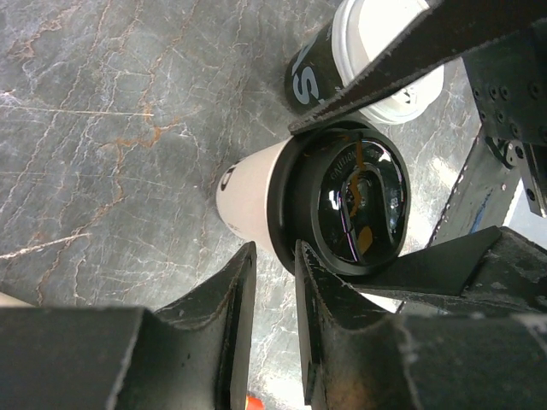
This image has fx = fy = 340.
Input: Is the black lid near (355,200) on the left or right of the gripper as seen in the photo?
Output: Right
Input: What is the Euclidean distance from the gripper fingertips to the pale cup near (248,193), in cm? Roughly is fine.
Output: ~4 centimeters
